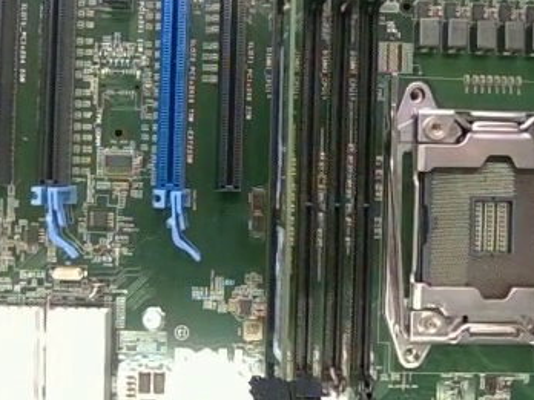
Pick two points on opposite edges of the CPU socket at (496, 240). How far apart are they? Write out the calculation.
Actual size: about 8.3 cm
Edges: (496, 341), (498, 112)
Apparent size = sqrt((498 - 496)^2 + (341 - 112)^2) = 229 px
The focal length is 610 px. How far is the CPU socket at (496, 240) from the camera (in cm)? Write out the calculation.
Distance from the camera = focal length * actual size / apparent size = 610 * 8.3 / 229 = 22.1 cm
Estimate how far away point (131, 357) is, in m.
0.216
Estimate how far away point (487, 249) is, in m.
0.218
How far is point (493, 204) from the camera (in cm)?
21.8
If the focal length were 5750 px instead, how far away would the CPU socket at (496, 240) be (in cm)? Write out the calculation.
Distance from the camera = focal length * actual size / apparent size = 5750 * 8.3 / 229 = 208.4 cm
